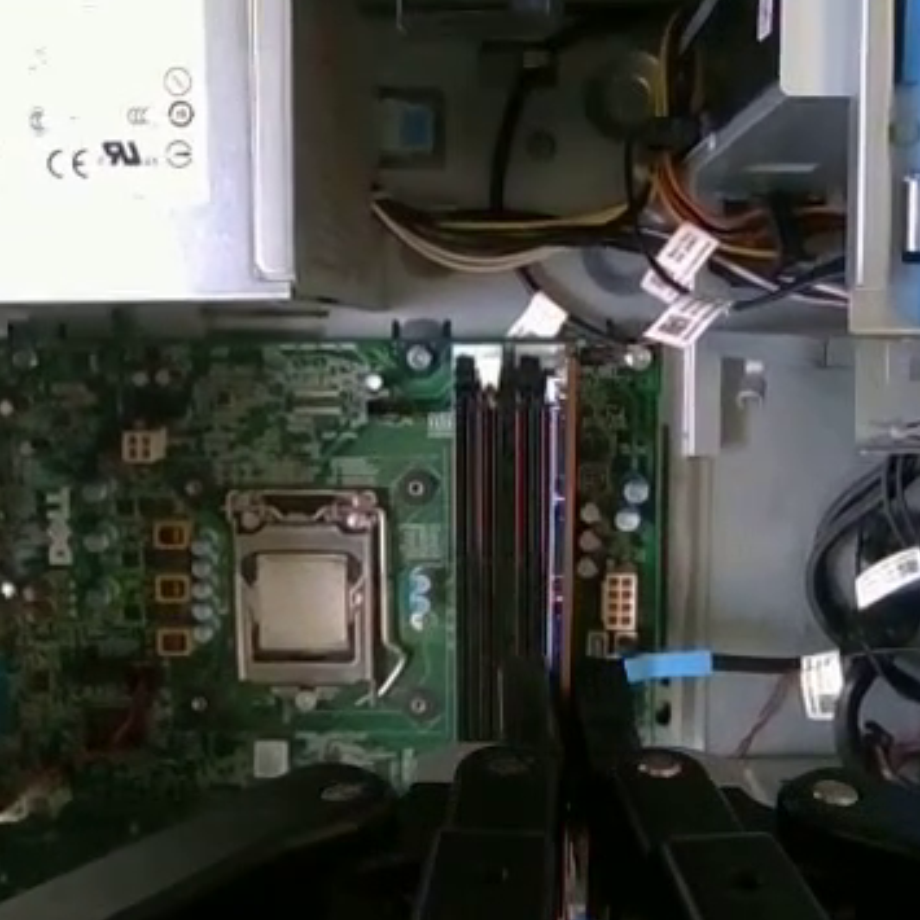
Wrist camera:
1. Estimate depth: the CPU socket at (312,602).
Roughly 13.5 inches.
2. Estimate the CPU socket at (312,602)'s real width, not how big it looks in the image.
Roughly 1.9 inches.
3. How far is the power supply box at (58,89) from where the picture was taken?
Roughly 7.6 inches.
